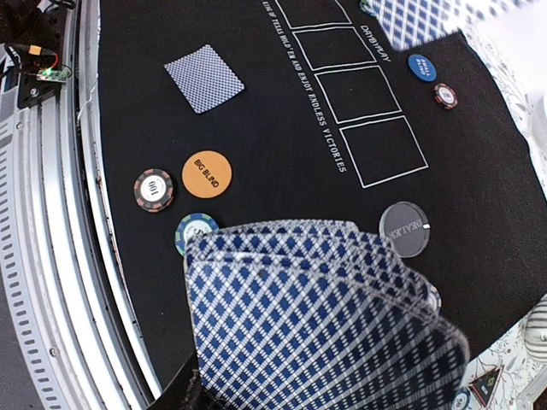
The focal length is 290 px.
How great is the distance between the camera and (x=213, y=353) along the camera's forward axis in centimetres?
6.0

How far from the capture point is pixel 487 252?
300mm

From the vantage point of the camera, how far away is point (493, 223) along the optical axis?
31.0cm

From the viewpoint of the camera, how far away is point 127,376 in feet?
0.74

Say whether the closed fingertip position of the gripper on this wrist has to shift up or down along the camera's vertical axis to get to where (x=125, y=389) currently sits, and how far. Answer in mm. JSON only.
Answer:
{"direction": "down", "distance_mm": 133}

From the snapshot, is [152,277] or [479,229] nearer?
[152,277]

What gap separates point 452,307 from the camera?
279 mm

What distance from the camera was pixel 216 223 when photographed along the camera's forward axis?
0.27 m

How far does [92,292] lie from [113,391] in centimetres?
10.4

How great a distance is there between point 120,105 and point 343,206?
26.8cm

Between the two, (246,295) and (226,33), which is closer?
(246,295)

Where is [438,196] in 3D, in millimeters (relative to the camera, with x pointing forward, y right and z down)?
(307, 192, -8)

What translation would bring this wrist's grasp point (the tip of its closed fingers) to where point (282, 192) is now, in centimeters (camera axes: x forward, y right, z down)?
(19.1, 0.6, -6.2)

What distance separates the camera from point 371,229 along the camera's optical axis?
0.29 meters

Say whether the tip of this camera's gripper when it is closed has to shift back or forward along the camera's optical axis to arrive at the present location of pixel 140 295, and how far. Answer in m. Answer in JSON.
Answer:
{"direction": "forward", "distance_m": 0.152}

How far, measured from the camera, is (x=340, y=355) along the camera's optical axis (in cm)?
5.1

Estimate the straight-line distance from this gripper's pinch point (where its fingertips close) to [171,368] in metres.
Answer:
0.20

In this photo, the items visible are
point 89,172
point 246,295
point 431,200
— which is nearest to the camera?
point 246,295

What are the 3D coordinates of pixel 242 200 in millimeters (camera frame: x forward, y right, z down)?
(278, -31, -3)

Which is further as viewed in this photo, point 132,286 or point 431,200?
point 431,200

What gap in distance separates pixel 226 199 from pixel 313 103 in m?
0.14

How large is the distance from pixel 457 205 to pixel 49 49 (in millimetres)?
568

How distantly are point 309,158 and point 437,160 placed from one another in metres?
0.17

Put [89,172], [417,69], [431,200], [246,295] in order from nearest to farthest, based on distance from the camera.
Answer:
[246,295] → [89,172] → [431,200] → [417,69]

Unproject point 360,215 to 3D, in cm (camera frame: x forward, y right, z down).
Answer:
(28.9, 8.7, 1.3)

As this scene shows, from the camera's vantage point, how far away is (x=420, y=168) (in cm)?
31.2

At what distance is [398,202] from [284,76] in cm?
19.2
